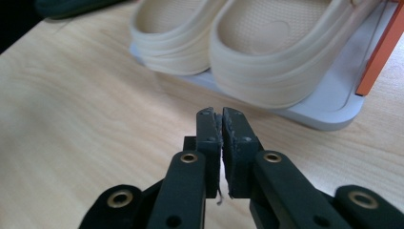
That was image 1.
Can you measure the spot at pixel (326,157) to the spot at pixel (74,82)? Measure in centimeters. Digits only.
28.7

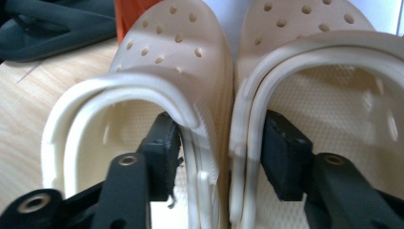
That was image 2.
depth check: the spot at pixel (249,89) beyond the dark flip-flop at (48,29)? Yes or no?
No

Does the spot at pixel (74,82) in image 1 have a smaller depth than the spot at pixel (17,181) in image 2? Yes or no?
No

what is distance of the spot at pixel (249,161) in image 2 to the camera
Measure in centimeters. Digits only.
8.9

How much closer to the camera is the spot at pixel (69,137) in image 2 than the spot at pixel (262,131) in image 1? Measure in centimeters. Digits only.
6.6

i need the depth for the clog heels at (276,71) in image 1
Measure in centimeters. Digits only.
12.6

